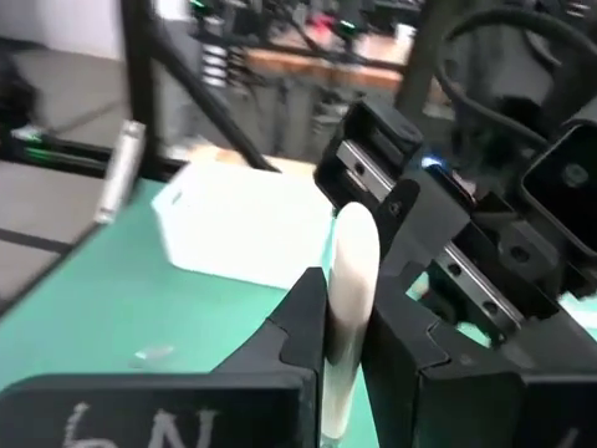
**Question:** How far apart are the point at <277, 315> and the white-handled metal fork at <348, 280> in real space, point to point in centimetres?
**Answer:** ~1.5 cm

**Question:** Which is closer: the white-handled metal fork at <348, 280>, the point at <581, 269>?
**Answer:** the white-handled metal fork at <348, 280>

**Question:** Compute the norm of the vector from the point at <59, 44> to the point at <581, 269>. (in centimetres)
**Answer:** ~486.3 cm

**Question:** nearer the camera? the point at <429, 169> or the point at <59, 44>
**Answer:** the point at <429, 169>

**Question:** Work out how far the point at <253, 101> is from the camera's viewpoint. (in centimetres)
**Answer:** ~172.7 cm

